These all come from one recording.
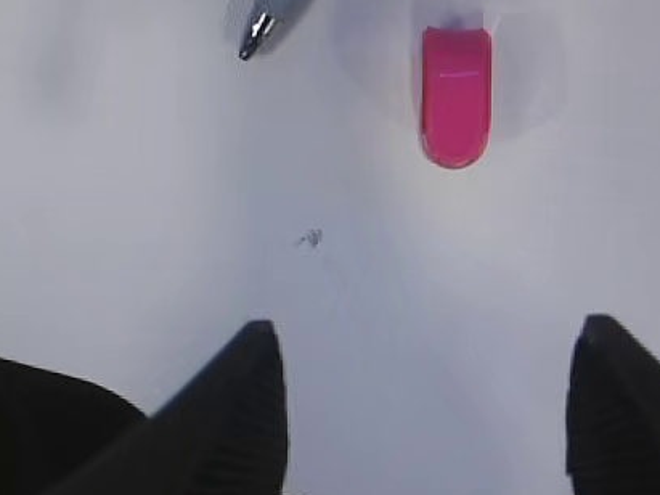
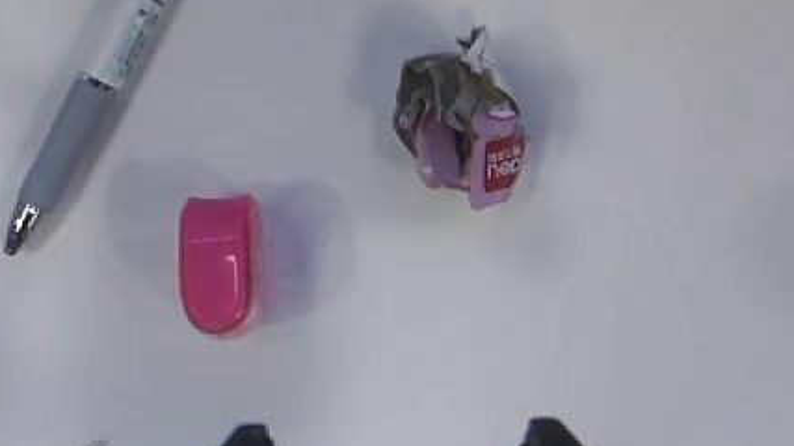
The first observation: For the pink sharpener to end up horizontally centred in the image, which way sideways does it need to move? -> left
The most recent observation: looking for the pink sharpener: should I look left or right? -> left
